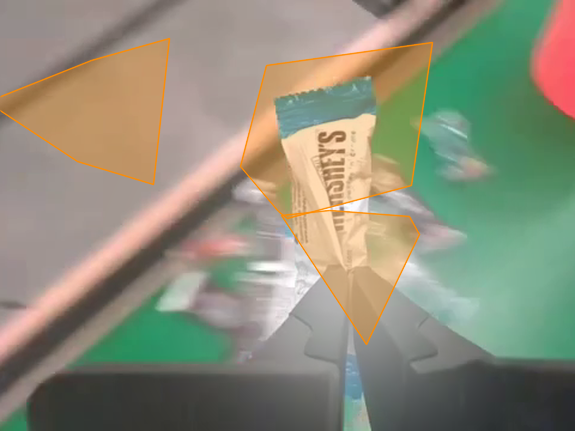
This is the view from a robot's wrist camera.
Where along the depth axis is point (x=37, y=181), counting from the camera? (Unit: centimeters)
145.1 centimetres
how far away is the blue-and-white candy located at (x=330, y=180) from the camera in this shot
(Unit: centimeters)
10.5 centimetres
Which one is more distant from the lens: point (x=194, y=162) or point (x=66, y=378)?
Point (x=194, y=162)
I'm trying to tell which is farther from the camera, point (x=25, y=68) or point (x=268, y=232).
Point (x=25, y=68)
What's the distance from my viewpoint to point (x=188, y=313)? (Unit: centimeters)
29.3 centimetres
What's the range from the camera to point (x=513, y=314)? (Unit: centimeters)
26.2 centimetres
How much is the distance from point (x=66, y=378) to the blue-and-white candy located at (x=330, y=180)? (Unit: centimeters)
7.9 centimetres
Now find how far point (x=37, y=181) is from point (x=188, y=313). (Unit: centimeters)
143.1 centimetres
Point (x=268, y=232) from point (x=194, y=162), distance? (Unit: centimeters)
111.6 centimetres
